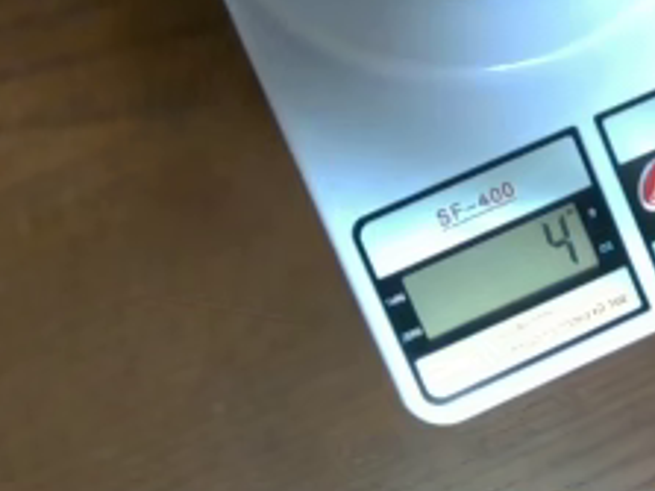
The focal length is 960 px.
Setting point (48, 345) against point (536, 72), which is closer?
point (536, 72)

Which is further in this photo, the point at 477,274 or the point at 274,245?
the point at 274,245

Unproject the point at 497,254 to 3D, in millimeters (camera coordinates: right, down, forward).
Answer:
(47, 2, 258)

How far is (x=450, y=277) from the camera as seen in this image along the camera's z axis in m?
0.259

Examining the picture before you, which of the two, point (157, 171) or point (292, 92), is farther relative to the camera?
point (157, 171)

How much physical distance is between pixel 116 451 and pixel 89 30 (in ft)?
0.396

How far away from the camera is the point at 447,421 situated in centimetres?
26.0

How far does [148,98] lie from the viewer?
0.288 metres

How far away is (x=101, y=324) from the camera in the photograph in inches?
11.18

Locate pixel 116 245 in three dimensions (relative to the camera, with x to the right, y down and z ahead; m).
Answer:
(-0.059, 0.000, 0.286)

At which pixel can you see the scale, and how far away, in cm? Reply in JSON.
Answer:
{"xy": [536, 113], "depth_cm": 25.7}

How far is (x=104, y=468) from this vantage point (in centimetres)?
28.1

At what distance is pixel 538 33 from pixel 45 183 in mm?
146

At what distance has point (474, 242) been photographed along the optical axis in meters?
0.258

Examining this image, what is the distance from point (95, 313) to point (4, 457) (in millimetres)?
47

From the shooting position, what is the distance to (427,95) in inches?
10.15

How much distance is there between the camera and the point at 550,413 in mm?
272

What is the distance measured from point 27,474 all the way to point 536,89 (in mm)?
178
